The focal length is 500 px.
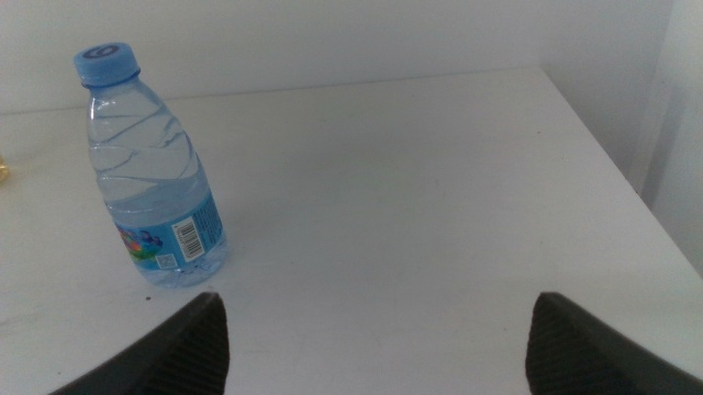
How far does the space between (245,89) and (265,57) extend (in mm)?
51

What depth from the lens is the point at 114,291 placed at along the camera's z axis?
36.0 cm

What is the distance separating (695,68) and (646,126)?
11.7cm

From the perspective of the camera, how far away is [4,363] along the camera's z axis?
0.314 meters

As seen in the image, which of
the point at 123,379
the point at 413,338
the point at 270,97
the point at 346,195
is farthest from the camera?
the point at 270,97

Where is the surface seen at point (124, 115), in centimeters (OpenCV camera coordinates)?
(-13.0, -4.6, 28.5)

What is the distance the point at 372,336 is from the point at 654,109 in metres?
0.529

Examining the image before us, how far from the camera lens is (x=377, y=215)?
0.402 metres

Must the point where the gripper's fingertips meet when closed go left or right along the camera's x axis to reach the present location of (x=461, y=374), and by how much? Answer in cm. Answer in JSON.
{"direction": "right", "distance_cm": 5.4}

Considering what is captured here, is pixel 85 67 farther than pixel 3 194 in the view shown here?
No

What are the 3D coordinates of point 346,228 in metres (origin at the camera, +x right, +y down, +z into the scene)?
(-0.004, 0.025, 0.391)

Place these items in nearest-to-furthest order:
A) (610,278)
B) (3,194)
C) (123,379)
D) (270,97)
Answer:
(123,379)
(610,278)
(3,194)
(270,97)

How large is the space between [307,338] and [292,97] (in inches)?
14.35

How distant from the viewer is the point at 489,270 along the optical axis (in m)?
0.340

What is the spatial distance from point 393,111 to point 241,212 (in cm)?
21.9

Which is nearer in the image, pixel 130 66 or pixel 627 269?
pixel 130 66

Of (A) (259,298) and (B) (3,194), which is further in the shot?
(B) (3,194)

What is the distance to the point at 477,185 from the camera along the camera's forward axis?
1.381 feet

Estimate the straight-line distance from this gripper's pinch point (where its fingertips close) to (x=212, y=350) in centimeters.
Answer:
3.8

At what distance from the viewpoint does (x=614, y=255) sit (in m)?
0.339

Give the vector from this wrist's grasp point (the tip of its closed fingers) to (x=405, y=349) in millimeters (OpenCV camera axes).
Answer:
(25, 58, 175)

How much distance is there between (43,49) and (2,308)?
37.6cm

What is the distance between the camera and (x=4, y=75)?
61.8cm

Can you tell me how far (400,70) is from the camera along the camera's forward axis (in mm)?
617

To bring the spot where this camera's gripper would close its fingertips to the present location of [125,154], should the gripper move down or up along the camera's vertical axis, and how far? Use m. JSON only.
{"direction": "up", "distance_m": 0.057}

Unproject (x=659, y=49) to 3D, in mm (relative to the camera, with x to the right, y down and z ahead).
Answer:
(370, -177, 600)

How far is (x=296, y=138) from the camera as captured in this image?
51.9 cm
